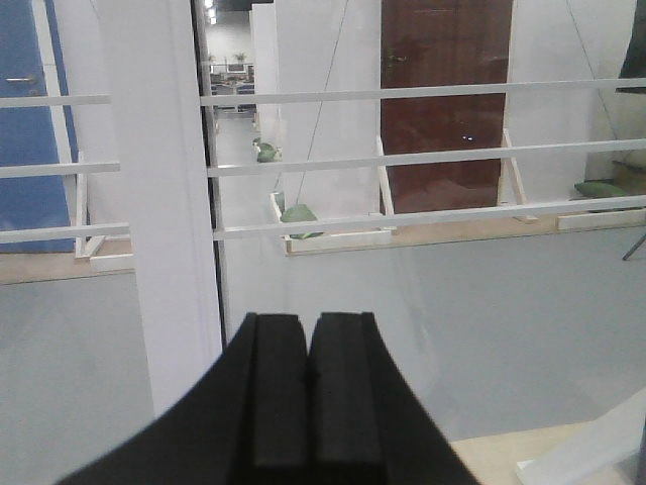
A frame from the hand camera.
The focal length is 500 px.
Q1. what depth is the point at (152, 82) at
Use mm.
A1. 451

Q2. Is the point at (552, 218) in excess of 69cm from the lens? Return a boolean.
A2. false

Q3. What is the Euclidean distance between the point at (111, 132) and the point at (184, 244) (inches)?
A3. 5.8

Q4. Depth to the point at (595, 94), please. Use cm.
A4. 53.9

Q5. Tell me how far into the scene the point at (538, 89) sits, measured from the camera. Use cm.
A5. 51.8

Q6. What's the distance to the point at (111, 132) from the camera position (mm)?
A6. 537

